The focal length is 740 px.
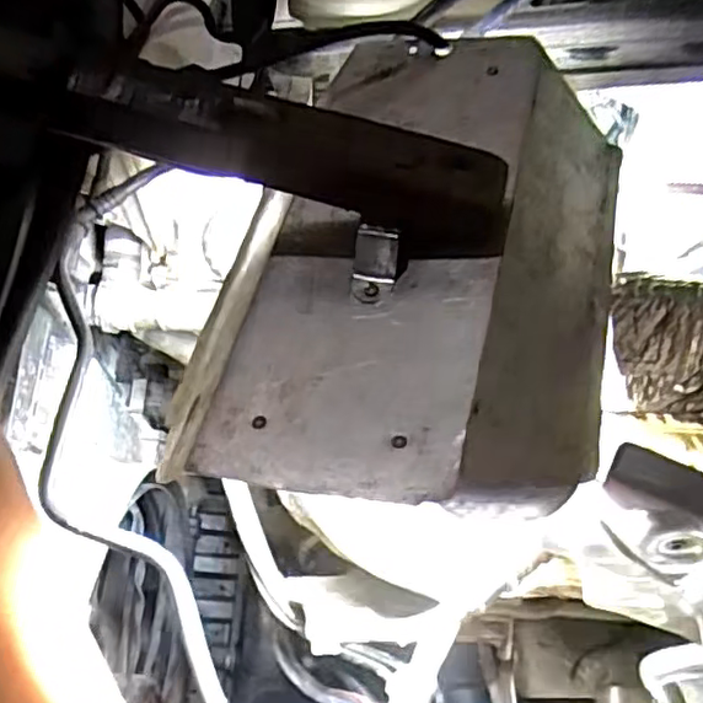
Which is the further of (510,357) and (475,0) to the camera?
(475,0)

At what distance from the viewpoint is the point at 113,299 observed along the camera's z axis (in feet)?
1.754

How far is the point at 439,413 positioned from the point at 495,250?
7.1 cm

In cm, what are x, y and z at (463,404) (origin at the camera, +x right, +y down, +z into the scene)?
(3.6, 1.7, 24.0)

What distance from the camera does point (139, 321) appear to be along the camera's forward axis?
1.739ft

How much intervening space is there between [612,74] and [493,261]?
0.634ft

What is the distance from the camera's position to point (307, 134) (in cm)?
27.9

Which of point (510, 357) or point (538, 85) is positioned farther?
point (538, 85)

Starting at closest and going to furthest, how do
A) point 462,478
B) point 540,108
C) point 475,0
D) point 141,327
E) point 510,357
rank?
1. point 462,478
2. point 510,357
3. point 540,108
4. point 475,0
5. point 141,327

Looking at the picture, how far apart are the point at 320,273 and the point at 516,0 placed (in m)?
0.209

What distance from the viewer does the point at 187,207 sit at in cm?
48.8

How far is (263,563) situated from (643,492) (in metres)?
0.221

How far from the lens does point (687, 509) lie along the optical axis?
0.242 m

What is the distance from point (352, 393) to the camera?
252 mm

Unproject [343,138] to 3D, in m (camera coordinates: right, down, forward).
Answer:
(-0.003, -0.078, 0.279)

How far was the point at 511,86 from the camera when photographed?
1.115ft

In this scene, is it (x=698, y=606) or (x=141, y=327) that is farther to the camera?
(x=141, y=327)

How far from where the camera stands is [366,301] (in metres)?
0.277

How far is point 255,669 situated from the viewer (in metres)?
0.735

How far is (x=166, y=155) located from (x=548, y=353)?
16.1 centimetres

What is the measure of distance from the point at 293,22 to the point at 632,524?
33.3 centimetres

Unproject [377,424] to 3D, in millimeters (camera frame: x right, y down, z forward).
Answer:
(9, 24, 243)

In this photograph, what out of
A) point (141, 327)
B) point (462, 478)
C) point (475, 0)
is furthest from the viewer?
point (141, 327)
